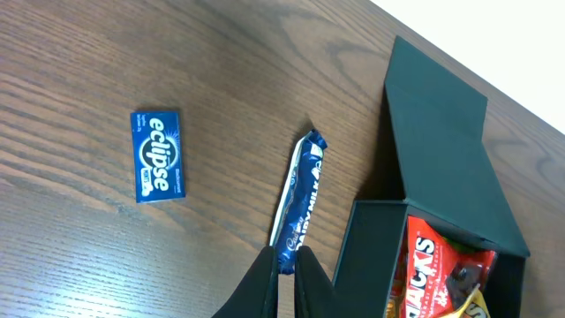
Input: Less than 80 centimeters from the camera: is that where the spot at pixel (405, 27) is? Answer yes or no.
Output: Yes.
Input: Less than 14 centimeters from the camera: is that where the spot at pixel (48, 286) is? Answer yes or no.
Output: No.
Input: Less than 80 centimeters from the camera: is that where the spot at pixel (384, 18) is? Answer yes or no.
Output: Yes.
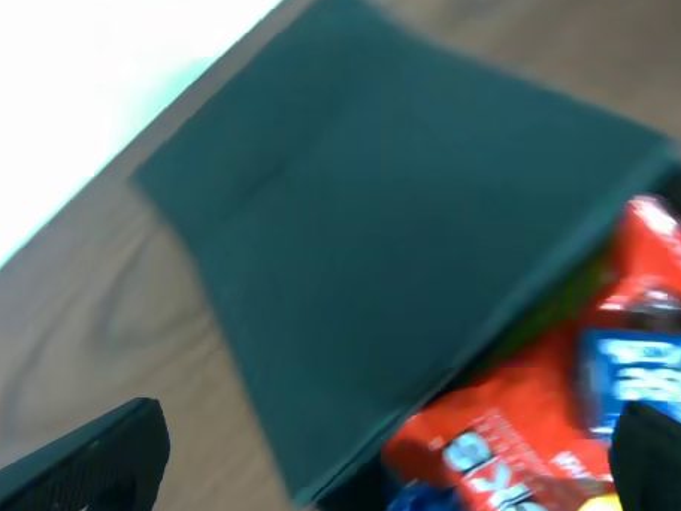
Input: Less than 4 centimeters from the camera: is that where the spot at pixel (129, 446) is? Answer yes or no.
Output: No.
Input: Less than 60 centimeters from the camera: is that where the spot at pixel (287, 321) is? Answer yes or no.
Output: Yes.
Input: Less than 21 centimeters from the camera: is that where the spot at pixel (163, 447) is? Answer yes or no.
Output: Yes.
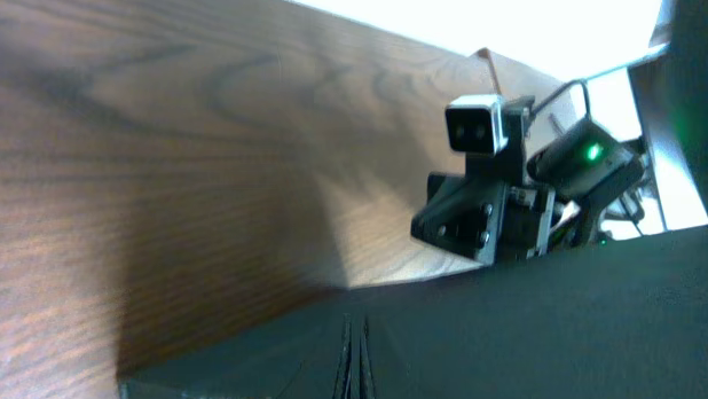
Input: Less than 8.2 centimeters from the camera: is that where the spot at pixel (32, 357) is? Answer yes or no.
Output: No.
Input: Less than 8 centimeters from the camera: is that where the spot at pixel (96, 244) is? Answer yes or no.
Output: No.
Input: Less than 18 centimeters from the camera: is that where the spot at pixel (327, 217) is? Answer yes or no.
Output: No.
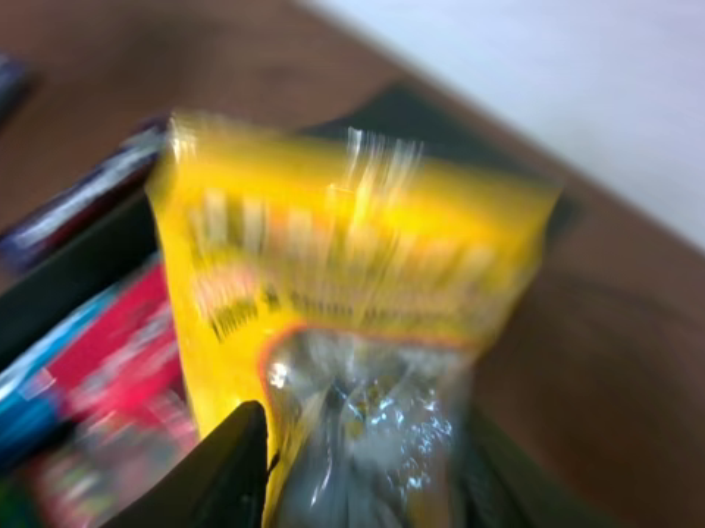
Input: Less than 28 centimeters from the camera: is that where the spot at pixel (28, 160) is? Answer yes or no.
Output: No.
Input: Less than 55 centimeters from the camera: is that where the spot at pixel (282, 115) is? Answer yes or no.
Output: Yes.
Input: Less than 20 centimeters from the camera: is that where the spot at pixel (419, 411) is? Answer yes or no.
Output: Yes.
